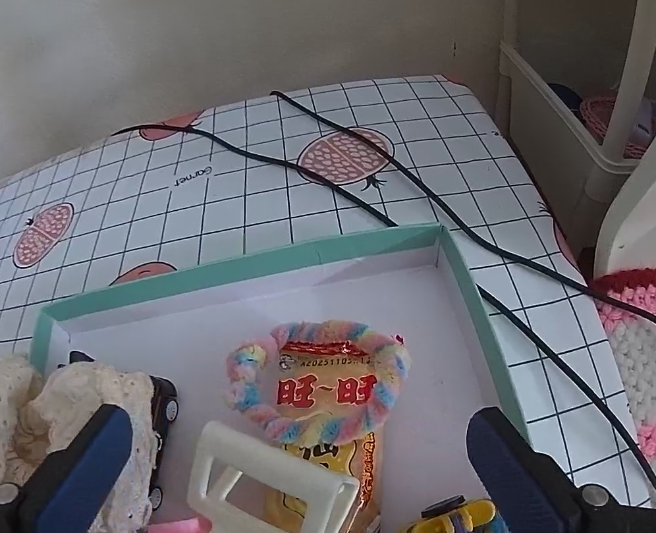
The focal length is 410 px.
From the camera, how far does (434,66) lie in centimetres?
40.6

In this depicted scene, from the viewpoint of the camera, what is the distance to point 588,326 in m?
0.183

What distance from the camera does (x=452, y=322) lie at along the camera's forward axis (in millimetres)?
193

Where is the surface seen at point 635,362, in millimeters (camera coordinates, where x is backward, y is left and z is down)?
(-170, -170, 48)

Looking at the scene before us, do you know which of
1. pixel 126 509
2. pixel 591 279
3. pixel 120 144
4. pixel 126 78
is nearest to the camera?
pixel 126 509

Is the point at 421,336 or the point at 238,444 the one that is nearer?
the point at 238,444

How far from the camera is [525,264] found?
0.207 m

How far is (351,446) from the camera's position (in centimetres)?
13.7

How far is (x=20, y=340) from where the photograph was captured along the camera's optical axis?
0.219 metres

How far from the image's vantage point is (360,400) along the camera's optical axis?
14.8 centimetres

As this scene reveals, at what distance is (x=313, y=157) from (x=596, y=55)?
37.2 cm

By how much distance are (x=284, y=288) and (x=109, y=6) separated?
0.359 metres

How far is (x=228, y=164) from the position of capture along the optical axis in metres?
0.293

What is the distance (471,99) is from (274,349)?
271 millimetres

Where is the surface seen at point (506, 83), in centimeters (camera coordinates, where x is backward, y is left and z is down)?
(-39.1, -20.3, -20.6)

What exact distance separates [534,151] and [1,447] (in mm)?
467

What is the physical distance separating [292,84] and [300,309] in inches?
12.13

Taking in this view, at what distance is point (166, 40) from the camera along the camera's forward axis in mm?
356

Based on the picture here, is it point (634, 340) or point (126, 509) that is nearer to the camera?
point (126, 509)

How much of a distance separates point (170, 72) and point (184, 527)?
0.429 metres

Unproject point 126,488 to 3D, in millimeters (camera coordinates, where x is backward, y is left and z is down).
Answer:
(-103, 63, 70)

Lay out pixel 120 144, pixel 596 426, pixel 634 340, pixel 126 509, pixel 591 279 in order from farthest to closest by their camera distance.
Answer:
pixel 120 144 > pixel 591 279 > pixel 634 340 > pixel 596 426 > pixel 126 509

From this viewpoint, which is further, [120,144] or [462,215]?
[120,144]
